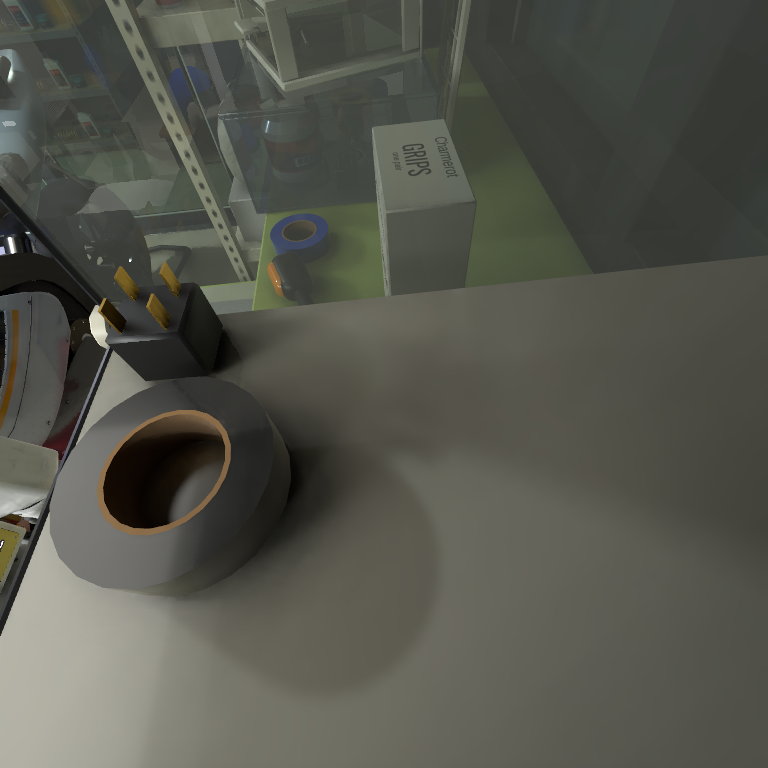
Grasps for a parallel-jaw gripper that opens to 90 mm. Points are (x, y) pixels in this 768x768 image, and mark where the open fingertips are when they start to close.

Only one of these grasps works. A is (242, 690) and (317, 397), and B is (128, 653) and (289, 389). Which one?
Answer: B

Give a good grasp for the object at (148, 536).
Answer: [[72, 618], [274, 386]]

